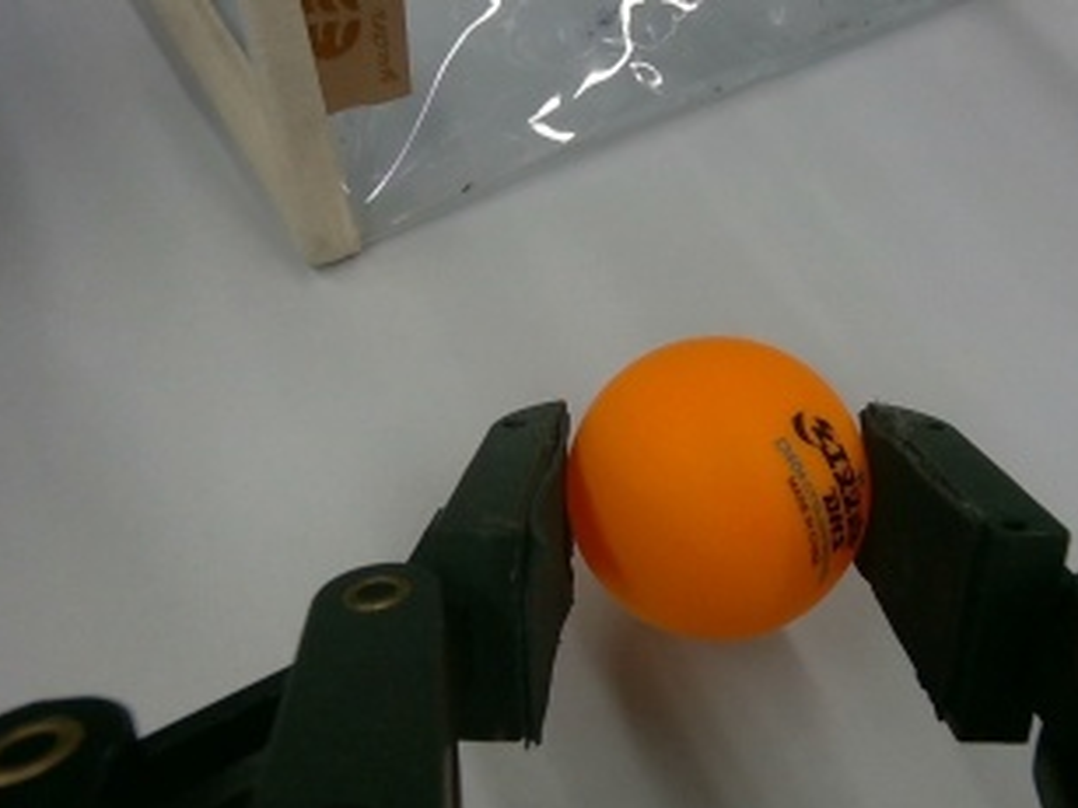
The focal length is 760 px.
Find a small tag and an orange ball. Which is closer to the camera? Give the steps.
Small tag: pixel (372, 36), depth ≈ 13.1 cm
Orange ball: pixel (719, 484), depth ≈ 7.2 cm
Depths: 7.2 < 13.1
Answer: orange ball
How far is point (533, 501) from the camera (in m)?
0.073
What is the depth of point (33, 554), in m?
0.123
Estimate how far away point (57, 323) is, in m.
0.141
